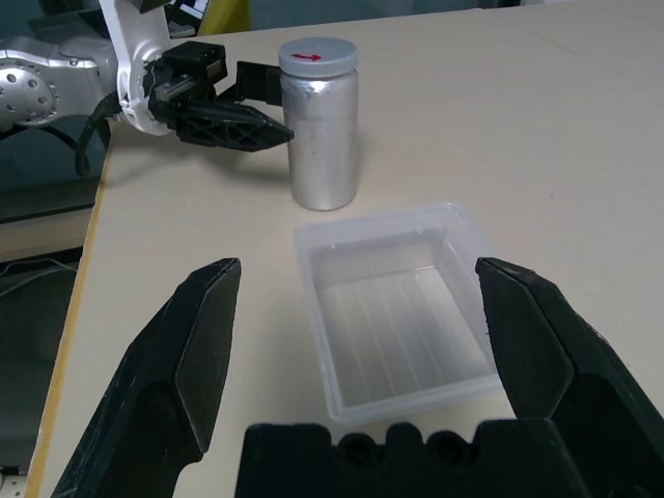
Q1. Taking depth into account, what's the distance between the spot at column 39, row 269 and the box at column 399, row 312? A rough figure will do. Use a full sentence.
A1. The real-world distance between the spot at column 39, row 269 and the box at column 399, row 312 is approximately 159 centimeters.

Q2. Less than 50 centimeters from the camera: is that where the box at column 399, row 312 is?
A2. Yes.

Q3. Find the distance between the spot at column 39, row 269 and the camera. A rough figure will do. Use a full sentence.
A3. The depth of the spot at column 39, row 269 is 143 centimeters.

